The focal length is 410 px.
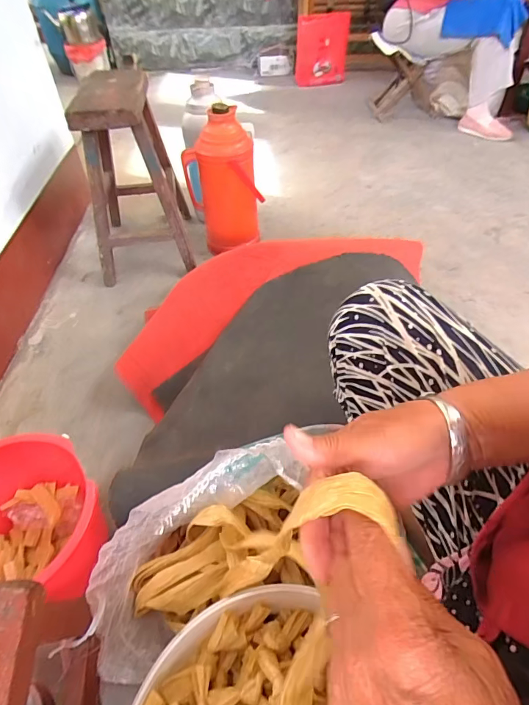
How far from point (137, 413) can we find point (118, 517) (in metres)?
0.35

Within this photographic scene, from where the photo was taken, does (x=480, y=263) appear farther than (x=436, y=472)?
Yes

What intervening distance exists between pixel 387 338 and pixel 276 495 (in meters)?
0.23

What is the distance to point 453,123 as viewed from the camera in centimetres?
203.5

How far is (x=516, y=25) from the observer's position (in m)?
1.75

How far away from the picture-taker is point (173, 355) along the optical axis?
84.6 centimetres

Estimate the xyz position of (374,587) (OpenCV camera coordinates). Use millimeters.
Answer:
(47, 100, 175)

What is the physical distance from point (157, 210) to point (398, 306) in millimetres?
1170

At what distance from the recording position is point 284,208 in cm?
142.2

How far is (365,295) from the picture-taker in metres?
0.39

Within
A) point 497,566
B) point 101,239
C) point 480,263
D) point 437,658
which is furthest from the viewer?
point 480,263

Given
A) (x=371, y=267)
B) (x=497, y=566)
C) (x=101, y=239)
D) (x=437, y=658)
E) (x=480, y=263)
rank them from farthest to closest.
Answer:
(x=480, y=263)
(x=101, y=239)
(x=371, y=267)
(x=497, y=566)
(x=437, y=658)

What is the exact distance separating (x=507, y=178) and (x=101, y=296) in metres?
1.52

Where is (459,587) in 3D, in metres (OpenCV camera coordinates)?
(0.146, 0.176, 0.307)

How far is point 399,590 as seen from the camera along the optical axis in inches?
6.76

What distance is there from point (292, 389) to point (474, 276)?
0.80m

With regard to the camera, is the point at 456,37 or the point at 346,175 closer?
the point at 346,175

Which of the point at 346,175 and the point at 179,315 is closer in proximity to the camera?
the point at 179,315

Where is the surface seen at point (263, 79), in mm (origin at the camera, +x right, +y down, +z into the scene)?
(-7, -1648, 2484)

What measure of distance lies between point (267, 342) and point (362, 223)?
2.690 ft

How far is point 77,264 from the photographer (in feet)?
4.05

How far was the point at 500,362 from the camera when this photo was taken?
360 mm

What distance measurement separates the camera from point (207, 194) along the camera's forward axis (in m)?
1.10
